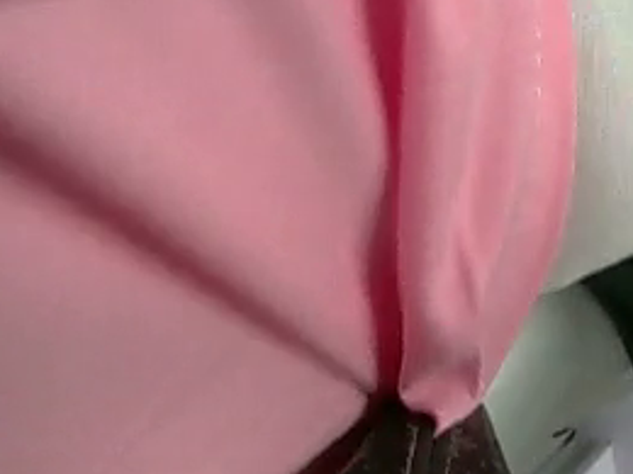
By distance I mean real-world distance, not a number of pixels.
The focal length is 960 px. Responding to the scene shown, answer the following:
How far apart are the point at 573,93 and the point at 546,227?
2.1 cm

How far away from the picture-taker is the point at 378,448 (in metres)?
0.12

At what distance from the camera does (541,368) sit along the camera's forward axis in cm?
16.6

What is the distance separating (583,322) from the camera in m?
0.17

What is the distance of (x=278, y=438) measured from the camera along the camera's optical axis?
0.445 feet

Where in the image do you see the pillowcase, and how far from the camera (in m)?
(446, 205), 0.135 m

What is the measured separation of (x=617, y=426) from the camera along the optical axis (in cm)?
83.5

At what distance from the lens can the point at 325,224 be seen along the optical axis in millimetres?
136

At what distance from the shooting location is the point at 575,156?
0.482 feet

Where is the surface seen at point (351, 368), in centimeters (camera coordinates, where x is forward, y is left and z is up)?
(13.6, -0.5, -1.9)

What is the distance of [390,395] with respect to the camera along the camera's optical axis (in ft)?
0.46

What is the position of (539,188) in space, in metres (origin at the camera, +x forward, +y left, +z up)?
(0.144, -0.034, 0.007)
